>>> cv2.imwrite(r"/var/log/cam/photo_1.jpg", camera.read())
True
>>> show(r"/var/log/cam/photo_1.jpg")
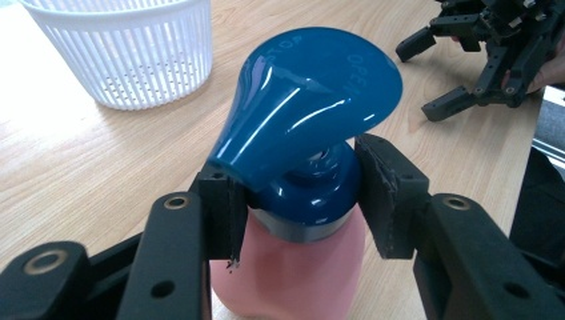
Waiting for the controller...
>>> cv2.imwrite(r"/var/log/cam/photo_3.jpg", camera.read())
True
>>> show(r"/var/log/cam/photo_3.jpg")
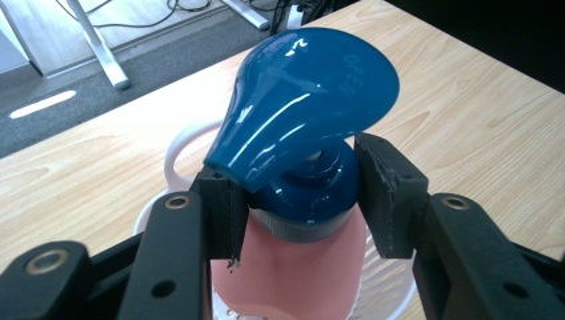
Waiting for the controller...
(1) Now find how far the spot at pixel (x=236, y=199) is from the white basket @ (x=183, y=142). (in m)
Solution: 0.059 m.
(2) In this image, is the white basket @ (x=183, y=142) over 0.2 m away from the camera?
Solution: No.
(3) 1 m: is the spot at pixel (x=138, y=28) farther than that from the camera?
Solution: Yes.
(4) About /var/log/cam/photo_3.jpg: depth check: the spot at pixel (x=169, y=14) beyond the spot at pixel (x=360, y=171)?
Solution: Yes.
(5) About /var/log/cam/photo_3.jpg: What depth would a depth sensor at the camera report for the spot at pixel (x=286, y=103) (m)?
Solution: 0.064 m.
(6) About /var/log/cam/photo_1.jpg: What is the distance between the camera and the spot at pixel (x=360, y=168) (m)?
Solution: 0.096 m.
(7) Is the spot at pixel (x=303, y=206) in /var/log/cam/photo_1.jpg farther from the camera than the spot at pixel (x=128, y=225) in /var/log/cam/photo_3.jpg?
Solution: No.
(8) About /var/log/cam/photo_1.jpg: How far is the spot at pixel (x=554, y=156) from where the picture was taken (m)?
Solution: 1.203 m.
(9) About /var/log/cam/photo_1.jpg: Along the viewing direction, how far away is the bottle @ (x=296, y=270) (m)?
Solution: 0.091 m.
